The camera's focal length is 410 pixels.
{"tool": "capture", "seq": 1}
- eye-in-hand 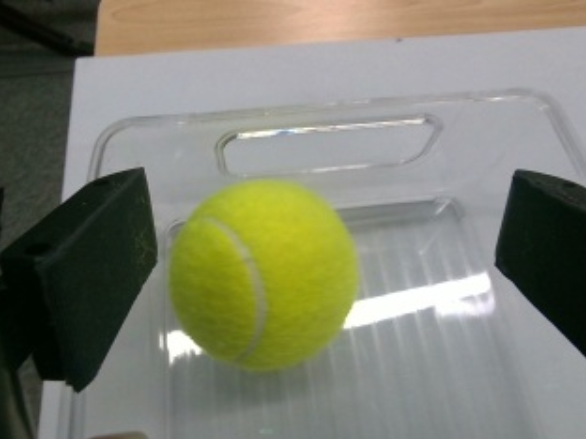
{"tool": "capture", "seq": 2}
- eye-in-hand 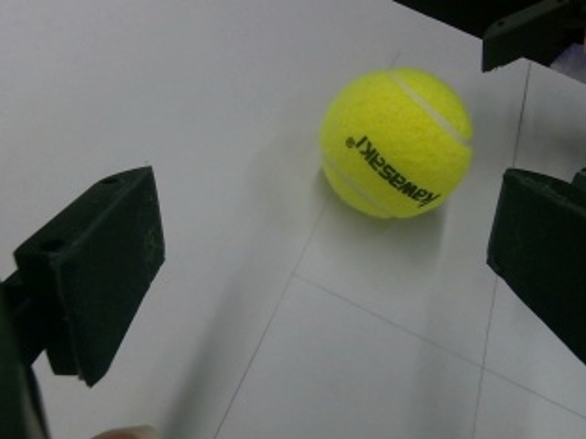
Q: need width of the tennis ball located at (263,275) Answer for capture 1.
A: It measures about 0.062 meters.
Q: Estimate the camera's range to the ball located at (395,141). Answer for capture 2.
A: 0.155 meters or so.
